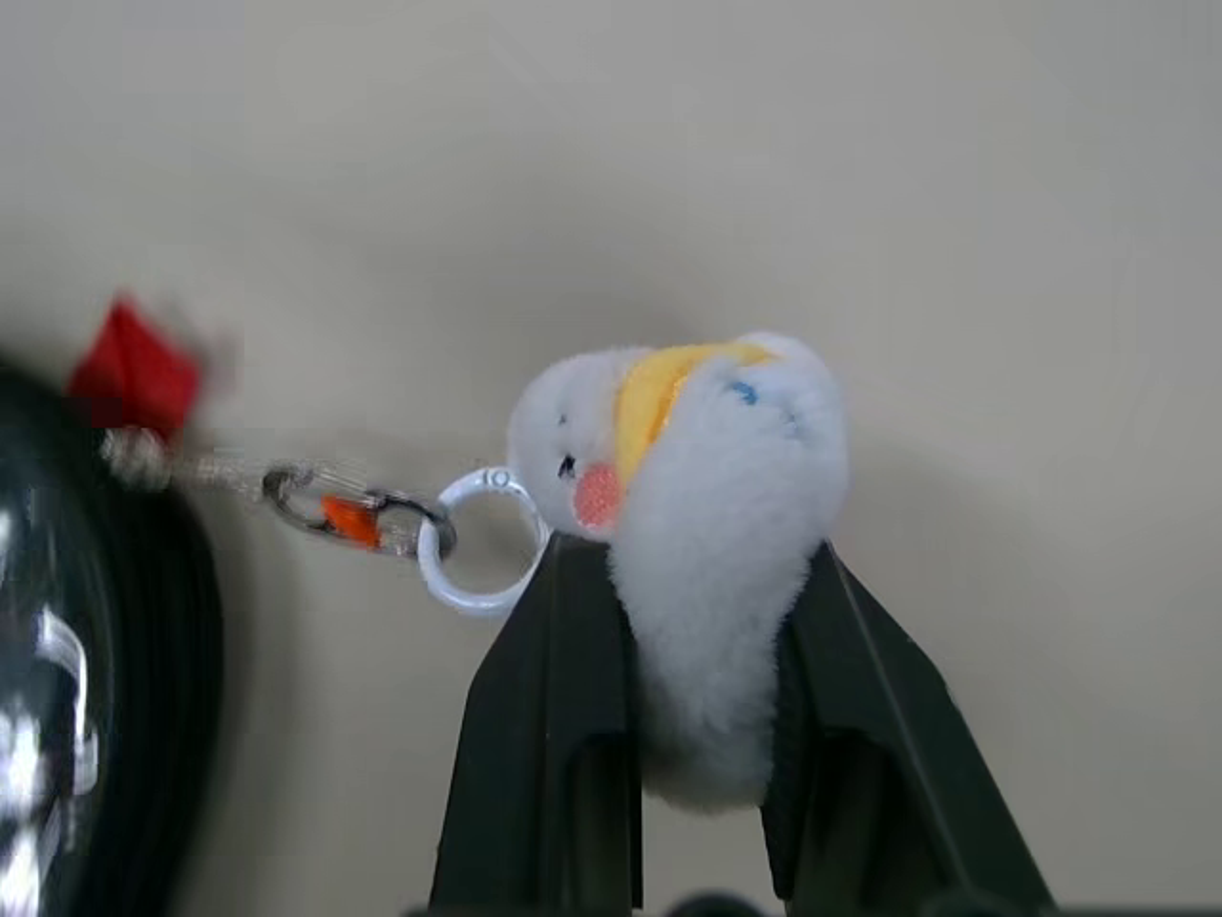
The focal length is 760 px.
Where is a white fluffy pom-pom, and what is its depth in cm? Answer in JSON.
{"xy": [697, 516], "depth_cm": 6.7}
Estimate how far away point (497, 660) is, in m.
0.065
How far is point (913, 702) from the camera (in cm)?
6.1
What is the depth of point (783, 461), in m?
0.069
